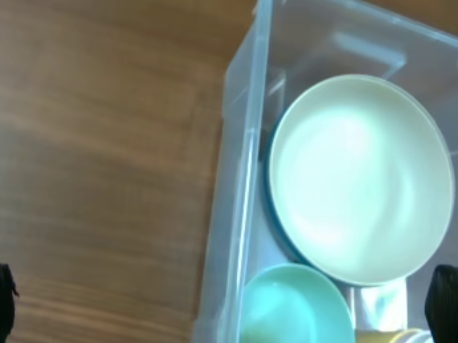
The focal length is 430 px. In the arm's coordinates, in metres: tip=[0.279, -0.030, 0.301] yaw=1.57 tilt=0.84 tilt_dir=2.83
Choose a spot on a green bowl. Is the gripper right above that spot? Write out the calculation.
Green bowl: at (297, 334)
Spot straight below the gripper: (104, 282)
Gap right in the image ≈ 0.175 m
Gap up in the image ≈ -0.043 m
Image right, in the arm's axes = (cos(yaw), sin(yaw)) = (cos(1.57), sin(1.57)) = (0.001, 1.000)
Image up, in the arm's axes = (-sin(yaw), cos(yaw)) = (-1.000, 0.001)
Move = gap right · image right + gap up · image up = 0.175 · (0.001, 1.000) + (-0.043) · (-1.000, 0.001) = (0.043, 0.175) m
Target = tip + move = (0.279, -0.030) + (0.043, 0.175) = (0.322, 0.145) m
Distance to move = √(0.043² + 0.175²) = 0.180 m
Lined up (within 0.02 m)? 0.180 ≥ 0.02, so no
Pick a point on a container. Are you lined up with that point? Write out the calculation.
Container: at (321, 35)
Spot straight below the gripper: (104, 282)
Gap right in the image ≈ 0.181 m
Gap up in the image ≈ 0.237 m
Image right, in the arm's axes = (cos(yaw), sin(yaw)) = (cos(1.57), sin(1.57)) = (0.001, 1.000)
Image up, in the arm's axes = (-sin(yaw), cos(yaw)) = (-1.000, 0.001)
Move = gap right · image right + gap up · image up = 0.181 · (0.001, 1.000) + 0.237 · (-1.000, 0.001) = (-0.237, 0.181) m
Target = tip + move = (0.279, -0.030) + (-0.237, 0.181) = (0.042, 0.151) m
Distance to move = √((-0.237)² + 0.181²) = 0.298 m
Lined up (within 0.02 m)? 0.298 ≥ 0.02, so no
